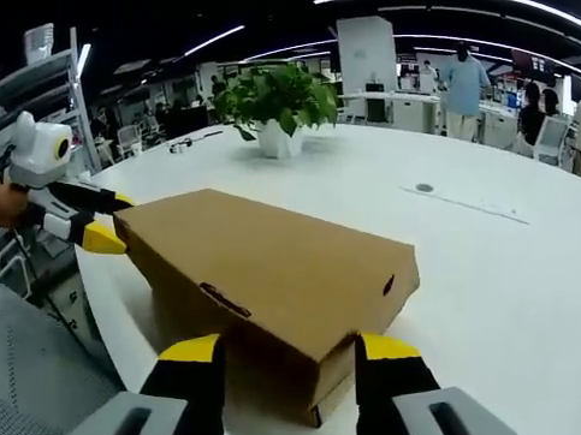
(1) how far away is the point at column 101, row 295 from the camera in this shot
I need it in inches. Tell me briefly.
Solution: The estimated depth of the point at column 101, row 295 from the camera is 12 in.
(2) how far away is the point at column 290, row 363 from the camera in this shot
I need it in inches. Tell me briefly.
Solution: The estimated depth of the point at column 290, row 363 from the camera is 4 in.
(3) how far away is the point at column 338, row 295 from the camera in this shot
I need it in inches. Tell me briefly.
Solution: The estimated depth of the point at column 338, row 295 from the camera is 5 in.
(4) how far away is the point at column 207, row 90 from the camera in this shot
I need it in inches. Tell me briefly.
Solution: The estimated depth of the point at column 207, row 90 from the camera is 232 in.
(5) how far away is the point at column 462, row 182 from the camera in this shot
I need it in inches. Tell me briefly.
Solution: The estimated depth of the point at column 462, row 182 from the camera is 20 in.
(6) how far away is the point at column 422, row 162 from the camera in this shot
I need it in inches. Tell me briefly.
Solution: The estimated depth of the point at column 422, row 162 from the camera is 24 in.
